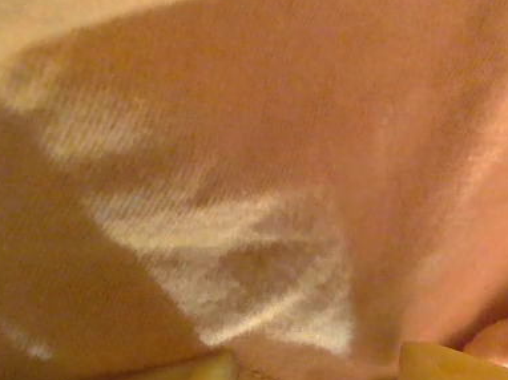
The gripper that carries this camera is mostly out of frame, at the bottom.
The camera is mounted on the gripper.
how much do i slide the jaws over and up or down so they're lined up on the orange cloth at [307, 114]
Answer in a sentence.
The move is 0.1 cm to the left and 4.8 cm up.
